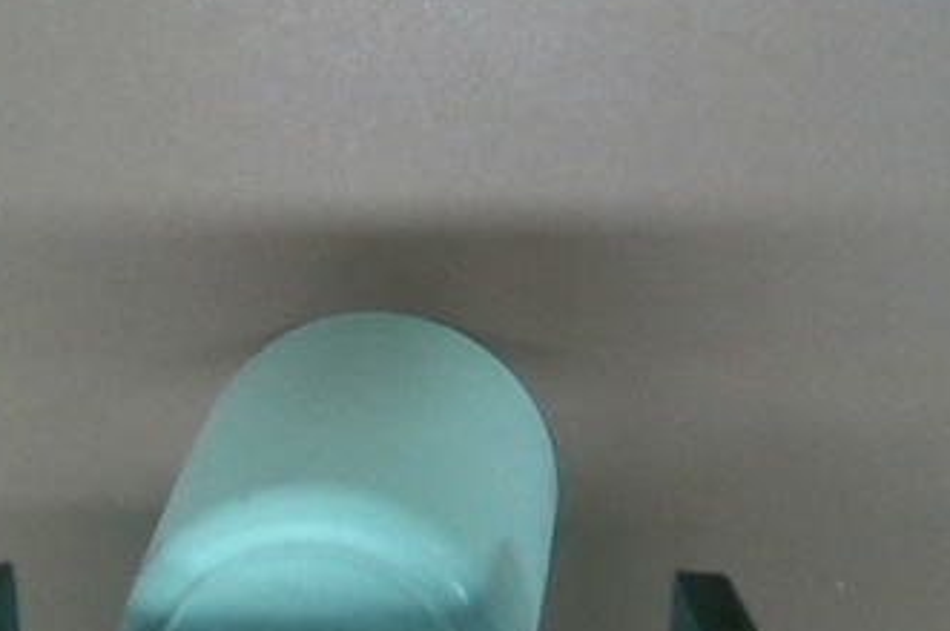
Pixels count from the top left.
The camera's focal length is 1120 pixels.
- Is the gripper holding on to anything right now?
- Nothing that can be seen
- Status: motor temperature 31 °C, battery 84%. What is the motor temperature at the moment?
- The motor temperature is 31 °C.
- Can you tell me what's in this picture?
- A rounded, pale teal object stands on a plain greyish surface, with dark gripper tips showing at the bottom edge.
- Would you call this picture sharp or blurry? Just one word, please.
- Blurry
